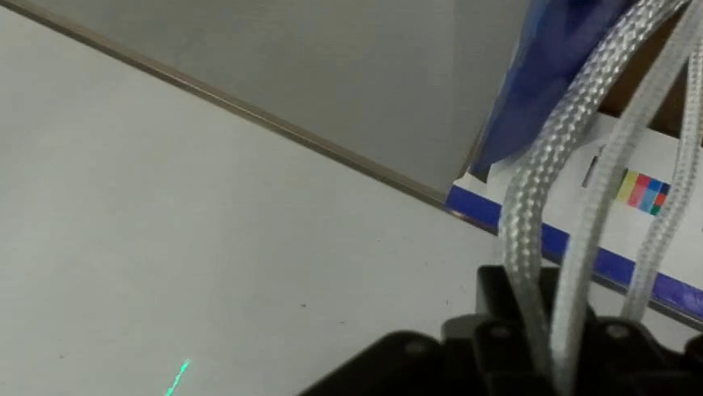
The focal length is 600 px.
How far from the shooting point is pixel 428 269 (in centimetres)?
25.4

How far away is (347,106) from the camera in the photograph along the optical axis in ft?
0.993

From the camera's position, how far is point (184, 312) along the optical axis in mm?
241

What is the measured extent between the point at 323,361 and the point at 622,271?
0.137 m

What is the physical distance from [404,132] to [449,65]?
0.175 feet

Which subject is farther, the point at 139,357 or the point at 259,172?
the point at 259,172

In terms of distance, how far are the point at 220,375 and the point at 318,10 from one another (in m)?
0.205

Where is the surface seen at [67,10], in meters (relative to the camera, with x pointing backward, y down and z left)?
(-0.328, -0.095, 0.144)

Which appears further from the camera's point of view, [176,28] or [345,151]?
[176,28]

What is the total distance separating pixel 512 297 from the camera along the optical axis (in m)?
0.143

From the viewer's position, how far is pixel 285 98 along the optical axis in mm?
304

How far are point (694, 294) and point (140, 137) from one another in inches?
10.23

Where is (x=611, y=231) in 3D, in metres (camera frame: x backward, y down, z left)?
(-0.261, 0.015, -0.119)

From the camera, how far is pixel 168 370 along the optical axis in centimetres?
22.9

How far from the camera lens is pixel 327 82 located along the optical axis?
0.311 metres

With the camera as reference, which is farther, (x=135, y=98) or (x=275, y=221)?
(x=135, y=98)

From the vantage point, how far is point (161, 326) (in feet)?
0.782

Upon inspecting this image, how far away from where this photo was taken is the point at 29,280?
24.7cm

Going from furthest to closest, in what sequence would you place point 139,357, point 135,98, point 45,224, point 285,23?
point 285,23
point 135,98
point 45,224
point 139,357

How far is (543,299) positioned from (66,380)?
17.5cm

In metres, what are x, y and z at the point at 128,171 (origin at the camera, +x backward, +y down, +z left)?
(-0.277, -0.011, 0.098)

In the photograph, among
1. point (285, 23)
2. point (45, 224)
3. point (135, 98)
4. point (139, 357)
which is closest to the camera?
point (139, 357)

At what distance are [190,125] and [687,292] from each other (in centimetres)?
24.0
